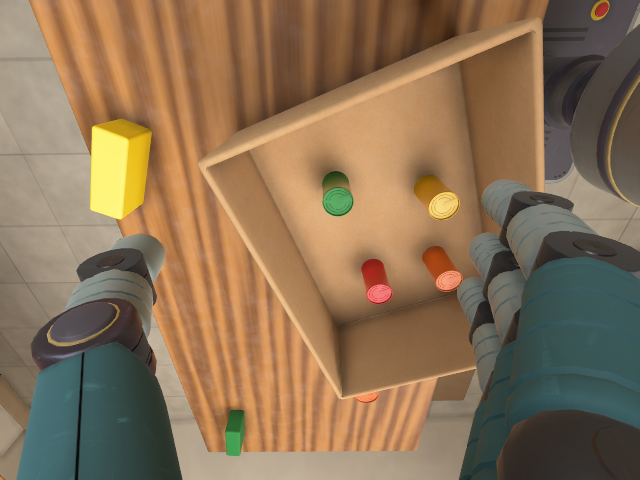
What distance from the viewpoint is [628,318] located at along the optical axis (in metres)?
0.07

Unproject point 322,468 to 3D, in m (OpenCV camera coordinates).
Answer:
(0.017, 1.594, 2.063)

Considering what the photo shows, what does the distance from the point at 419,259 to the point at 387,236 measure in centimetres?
10.8

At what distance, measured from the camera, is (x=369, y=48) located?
517 mm

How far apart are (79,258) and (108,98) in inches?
56.20

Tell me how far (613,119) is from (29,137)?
1932 mm

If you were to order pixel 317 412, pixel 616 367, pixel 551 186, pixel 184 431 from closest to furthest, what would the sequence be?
pixel 616 367
pixel 317 412
pixel 551 186
pixel 184 431

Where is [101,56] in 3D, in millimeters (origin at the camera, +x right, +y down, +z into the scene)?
(-387, -325, 523)

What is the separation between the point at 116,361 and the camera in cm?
10.2

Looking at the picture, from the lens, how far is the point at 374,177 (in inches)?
24.54

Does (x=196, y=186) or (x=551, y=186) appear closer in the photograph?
(x=196, y=186)

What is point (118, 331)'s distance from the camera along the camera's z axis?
0.11 meters

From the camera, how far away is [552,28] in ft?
2.83

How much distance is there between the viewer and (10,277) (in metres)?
1.66

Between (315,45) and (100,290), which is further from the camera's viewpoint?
(315,45)

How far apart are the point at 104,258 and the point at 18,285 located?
2.23m

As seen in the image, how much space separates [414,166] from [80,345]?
1.997ft

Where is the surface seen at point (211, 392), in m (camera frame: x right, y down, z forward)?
(-0.372, 0.522, 1.013)

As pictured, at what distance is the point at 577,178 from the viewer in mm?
1378

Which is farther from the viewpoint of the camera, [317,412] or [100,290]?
[317,412]

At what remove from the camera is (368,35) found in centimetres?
50.8

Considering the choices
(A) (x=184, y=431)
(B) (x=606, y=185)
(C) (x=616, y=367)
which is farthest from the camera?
(A) (x=184, y=431)

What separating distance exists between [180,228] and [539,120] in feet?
2.28
